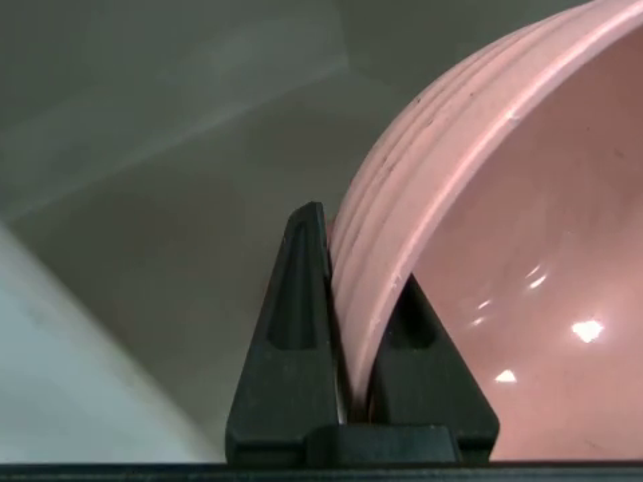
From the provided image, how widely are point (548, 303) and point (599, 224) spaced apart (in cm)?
3.1

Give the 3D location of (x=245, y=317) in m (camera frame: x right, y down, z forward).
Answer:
(-0.062, 0.064, 0.360)

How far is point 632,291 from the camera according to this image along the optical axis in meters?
0.157

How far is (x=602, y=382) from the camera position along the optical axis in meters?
0.158

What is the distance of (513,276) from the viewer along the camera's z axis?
0.154 m

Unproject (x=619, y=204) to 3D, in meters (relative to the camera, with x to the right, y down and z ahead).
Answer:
(0.097, -0.012, 0.147)

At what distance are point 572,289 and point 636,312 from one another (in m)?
0.023

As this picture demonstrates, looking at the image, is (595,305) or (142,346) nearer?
(595,305)

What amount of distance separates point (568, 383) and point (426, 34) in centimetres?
38.6

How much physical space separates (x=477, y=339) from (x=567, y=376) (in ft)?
0.115

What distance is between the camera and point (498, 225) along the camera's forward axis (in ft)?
0.469

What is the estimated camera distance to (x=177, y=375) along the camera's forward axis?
33.2 cm

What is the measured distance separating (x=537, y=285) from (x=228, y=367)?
240 mm

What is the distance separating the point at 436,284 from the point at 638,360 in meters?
0.079

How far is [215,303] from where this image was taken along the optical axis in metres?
0.361

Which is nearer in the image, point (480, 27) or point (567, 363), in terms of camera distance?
point (567, 363)

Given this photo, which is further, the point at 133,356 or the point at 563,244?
the point at 133,356

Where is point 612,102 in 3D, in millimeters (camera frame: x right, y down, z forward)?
(79, -38, 123)

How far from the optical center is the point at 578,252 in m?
0.155

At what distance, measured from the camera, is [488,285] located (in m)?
0.153

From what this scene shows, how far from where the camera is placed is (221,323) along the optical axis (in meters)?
0.356
